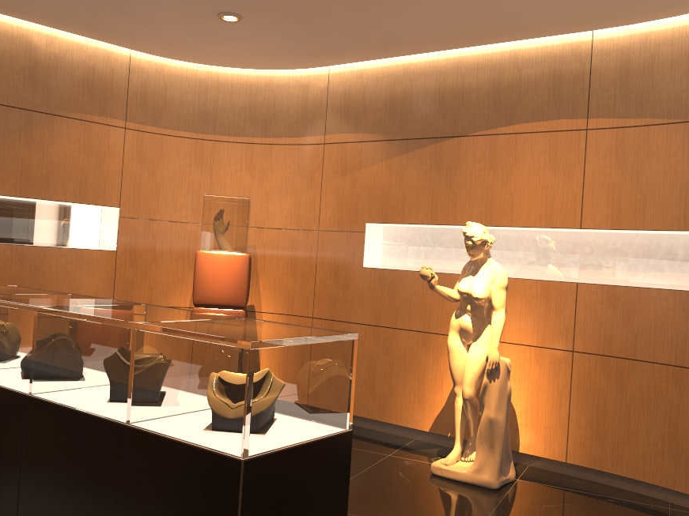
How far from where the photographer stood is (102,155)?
6.43 meters

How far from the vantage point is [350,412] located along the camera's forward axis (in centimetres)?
270

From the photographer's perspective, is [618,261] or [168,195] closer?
[618,261]

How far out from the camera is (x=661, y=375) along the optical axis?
4800 mm

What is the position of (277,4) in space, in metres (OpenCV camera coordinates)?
(-0.48, -1.83, 5.04)

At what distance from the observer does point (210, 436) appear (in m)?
2.32

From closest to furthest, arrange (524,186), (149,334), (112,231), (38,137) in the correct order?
(149,334) < (524,186) < (38,137) < (112,231)

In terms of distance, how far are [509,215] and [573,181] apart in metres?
0.56

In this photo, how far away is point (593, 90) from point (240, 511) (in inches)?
167

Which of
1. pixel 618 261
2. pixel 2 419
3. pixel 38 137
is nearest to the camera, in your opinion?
pixel 2 419

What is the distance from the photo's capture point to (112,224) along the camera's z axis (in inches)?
257

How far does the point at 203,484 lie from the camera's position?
232 cm

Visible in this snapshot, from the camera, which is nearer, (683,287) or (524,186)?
(683,287)

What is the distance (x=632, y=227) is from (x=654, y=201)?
0.23 metres

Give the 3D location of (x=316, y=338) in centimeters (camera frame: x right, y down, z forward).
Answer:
(-10, 29, 251)

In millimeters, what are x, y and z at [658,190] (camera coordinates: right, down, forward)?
(2192, -469, 4872)

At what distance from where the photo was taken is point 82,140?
630cm

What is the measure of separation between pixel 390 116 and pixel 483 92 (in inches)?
35.7

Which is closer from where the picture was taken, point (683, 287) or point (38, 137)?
point (683, 287)

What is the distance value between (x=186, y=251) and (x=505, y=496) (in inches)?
150

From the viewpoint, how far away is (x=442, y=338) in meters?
5.87

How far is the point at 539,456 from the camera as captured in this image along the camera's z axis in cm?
534

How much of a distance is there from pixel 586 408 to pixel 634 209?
1492 mm
